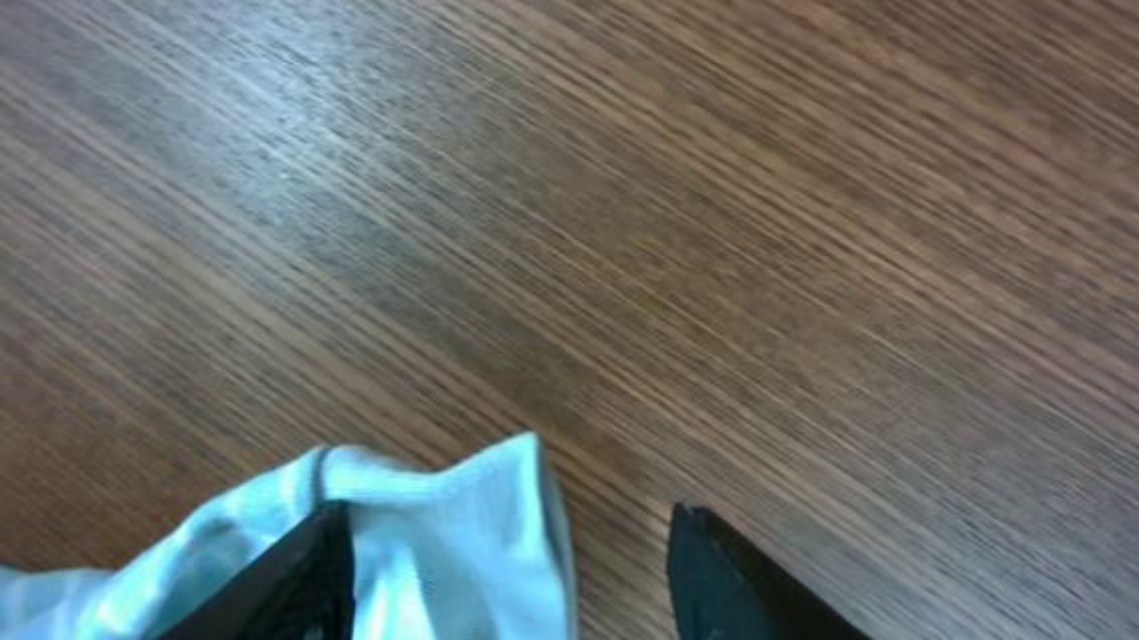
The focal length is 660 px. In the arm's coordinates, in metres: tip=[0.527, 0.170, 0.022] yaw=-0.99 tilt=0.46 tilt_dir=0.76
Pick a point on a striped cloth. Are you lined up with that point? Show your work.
Striped cloth: at (463, 560)
Going straight down, the gripper lands at: (539, 487)
Offset right in the picture ≈ -0.014 m
Offset up in the picture ≈ -0.015 m
Picture right, in the arm's axes = (cos(yaw), sin(yaw)) = (cos(-0.99), sin(-0.99)) = (0.549, -0.836)
Picture up, in the arm's axes = (-sin(yaw), cos(yaw)) = (0.836, 0.549)
Move = offset right · picture right + offset up · picture up = -0.014 · (0.549, -0.836) + (-0.015) · (0.836, 0.549) = (-0.020, 0.003) m
Target = tip + move = (0.527, 0.170) + (-0.020, 0.003) = (0.507, 0.173) m
Distance to move = √((-0.020)² + 0.003²) = 0.02022 m
Lined up (within 0.02 m)? 0.02022 ≥ 0.02, so no
